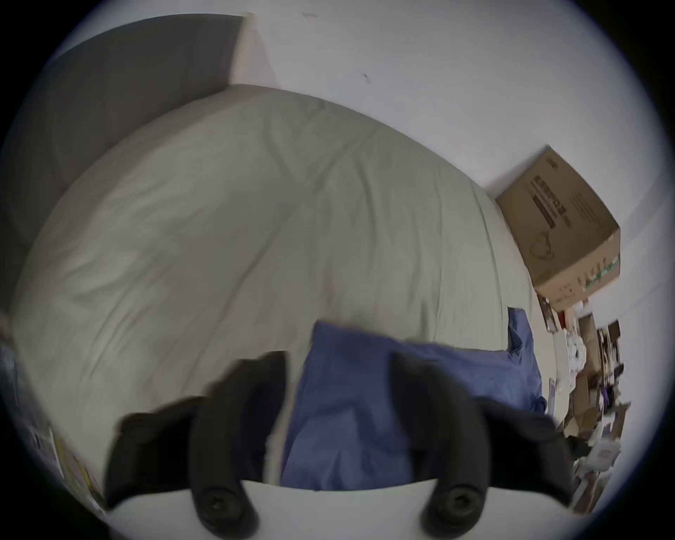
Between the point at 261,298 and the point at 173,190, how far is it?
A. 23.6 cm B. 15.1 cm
A.
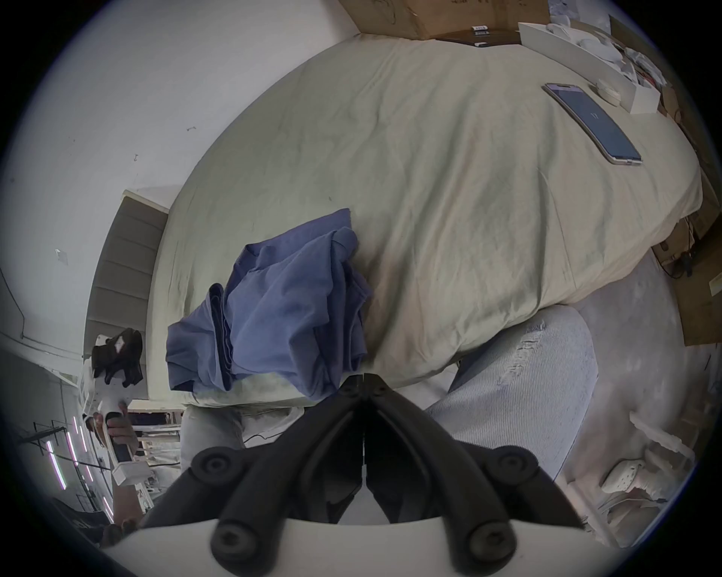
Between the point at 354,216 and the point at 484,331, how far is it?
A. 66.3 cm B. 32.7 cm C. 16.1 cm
C.
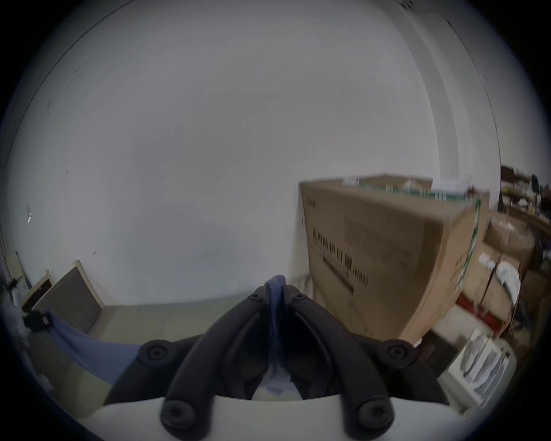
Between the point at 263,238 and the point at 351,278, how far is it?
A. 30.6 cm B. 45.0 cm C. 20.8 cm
B.
